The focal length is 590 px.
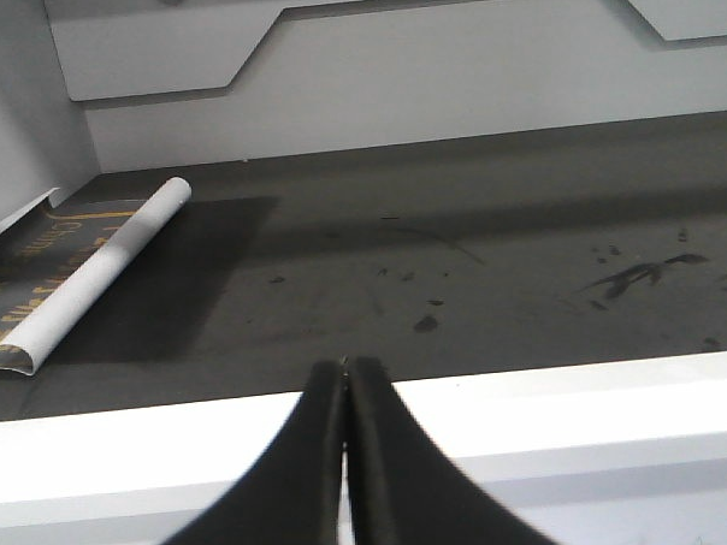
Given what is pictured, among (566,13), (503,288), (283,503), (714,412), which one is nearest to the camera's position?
(283,503)

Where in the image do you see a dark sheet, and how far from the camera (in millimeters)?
[47,270], 642 millimeters

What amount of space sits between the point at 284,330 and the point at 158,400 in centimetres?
11.4

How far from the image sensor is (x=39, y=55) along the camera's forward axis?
0.867m

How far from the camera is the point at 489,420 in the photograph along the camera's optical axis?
1.113 ft

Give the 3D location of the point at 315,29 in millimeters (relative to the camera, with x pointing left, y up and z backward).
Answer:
(78, 397, -951)

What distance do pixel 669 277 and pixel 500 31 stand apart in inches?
24.07

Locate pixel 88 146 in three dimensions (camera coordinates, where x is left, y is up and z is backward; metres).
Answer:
(0.472, 0.217, -0.998)

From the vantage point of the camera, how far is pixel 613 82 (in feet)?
3.356

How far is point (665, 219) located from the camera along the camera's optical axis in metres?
0.627

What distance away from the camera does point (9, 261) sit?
0.669m

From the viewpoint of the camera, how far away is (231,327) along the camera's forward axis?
1.622ft

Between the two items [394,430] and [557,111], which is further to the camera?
[557,111]

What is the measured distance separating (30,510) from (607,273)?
0.464m

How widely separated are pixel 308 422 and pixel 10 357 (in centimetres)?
43.5

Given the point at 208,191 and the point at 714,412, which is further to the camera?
the point at 208,191

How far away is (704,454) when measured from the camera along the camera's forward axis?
0.333 m

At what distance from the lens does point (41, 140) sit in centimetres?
84.8
